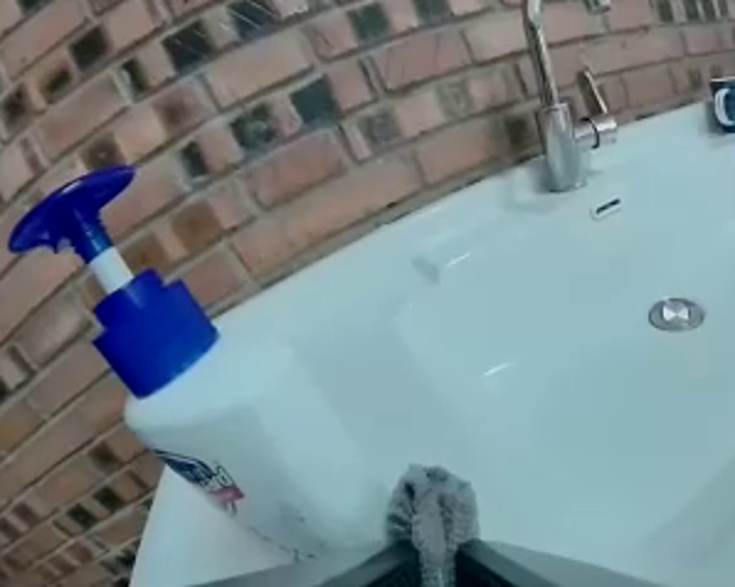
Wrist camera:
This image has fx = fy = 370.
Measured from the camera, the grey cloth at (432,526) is 0.090 metres away.
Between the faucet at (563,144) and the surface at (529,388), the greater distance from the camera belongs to the faucet at (563,144).
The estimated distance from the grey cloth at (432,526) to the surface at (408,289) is 0.317 metres.
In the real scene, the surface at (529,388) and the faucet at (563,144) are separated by 0.303 metres, point to point.
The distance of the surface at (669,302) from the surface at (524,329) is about 0.189 metres.
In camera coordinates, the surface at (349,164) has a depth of 0.454 metres.
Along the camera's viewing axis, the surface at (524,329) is 0.359 metres out.
